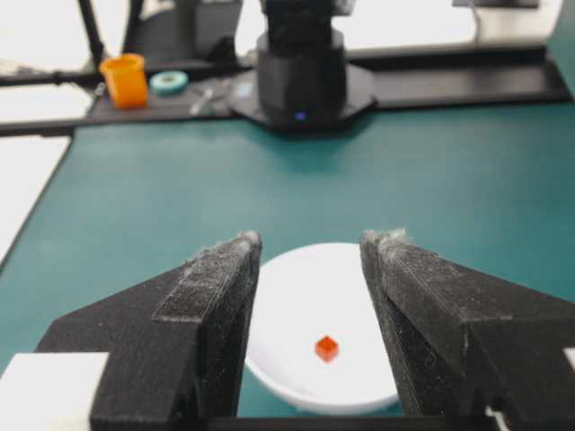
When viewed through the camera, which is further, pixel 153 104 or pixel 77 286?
pixel 153 104

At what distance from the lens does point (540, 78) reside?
2.652ft

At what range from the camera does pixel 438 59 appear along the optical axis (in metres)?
0.864

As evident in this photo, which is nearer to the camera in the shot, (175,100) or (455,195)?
(455,195)

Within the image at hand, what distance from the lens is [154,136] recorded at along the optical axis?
734 millimetres

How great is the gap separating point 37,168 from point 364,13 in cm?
63.3

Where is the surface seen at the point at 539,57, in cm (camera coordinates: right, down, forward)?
(37.8, -24.6, 86.3)

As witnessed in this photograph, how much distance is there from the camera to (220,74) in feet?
2.798

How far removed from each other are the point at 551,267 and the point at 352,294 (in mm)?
195

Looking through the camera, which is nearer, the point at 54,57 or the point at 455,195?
the point at 455,195

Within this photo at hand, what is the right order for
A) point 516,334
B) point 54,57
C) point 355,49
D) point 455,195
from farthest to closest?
point 54,57, point 355,49, point 455,195, point 516,334

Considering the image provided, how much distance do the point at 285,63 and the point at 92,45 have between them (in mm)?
345

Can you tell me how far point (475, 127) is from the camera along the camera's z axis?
2.357ft

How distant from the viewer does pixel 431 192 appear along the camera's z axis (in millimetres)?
619

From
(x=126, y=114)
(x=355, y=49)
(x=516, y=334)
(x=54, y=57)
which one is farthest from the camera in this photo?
(x=54, y=57)

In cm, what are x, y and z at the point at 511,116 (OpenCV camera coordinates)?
(28.6, -13.6, 73.4)

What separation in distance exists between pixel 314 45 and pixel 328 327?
361mm

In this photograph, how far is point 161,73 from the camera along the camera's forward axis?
85.3 centimetres

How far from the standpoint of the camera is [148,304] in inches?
3.92

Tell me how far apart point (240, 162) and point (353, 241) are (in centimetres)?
18.8

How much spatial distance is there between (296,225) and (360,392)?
21.2 centimetres

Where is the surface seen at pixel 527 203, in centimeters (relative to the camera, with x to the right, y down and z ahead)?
(24.9, -2.1, 59.6)

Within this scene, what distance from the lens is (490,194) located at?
0.611 m
